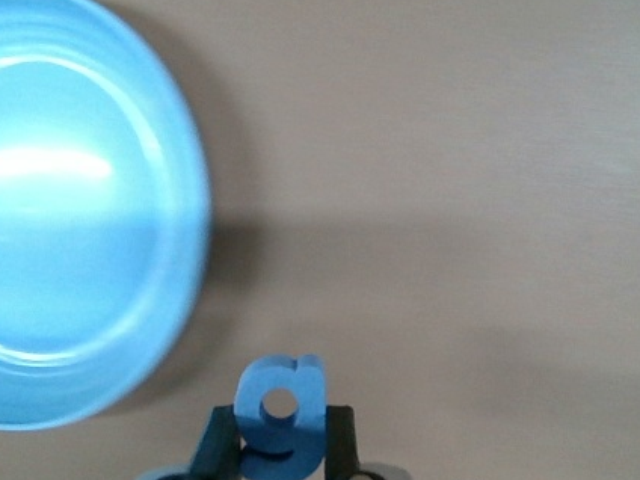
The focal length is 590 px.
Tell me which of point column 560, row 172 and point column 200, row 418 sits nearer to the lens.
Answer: Point column 560, row 172.
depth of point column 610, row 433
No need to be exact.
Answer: 0.23 meters.
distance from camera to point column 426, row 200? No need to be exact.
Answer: 0.24 meters.
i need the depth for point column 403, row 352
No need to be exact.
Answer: 0.25 meters.
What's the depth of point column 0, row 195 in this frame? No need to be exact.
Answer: 0.28 meters.
